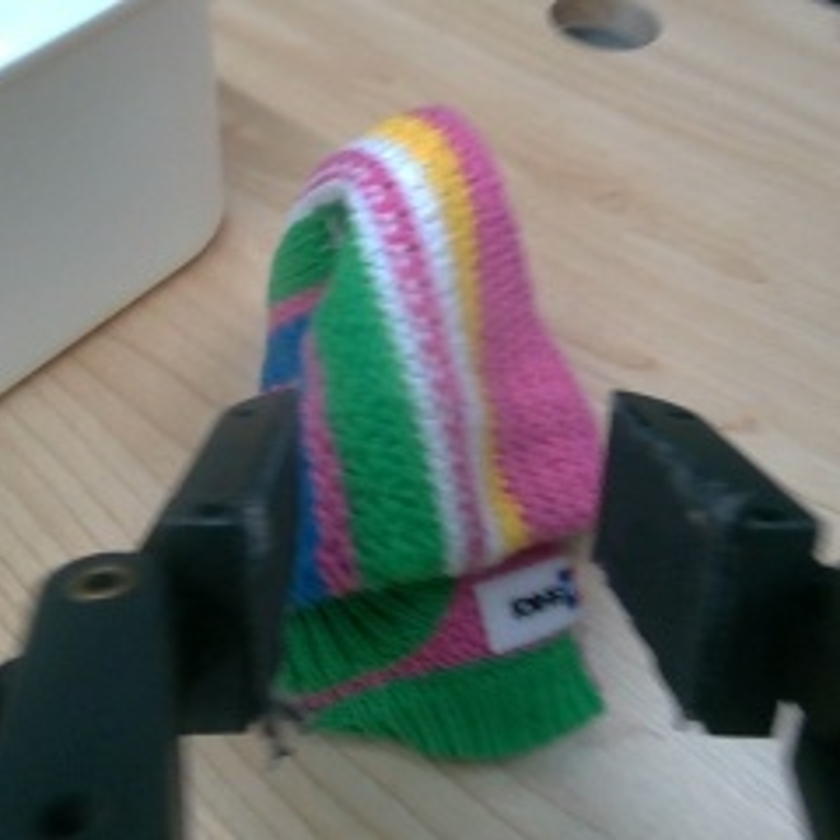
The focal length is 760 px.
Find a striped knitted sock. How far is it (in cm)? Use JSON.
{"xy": [446, 425], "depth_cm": 13.7}
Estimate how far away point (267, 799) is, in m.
0.163
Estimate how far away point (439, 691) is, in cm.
16.1
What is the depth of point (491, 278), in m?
0.146
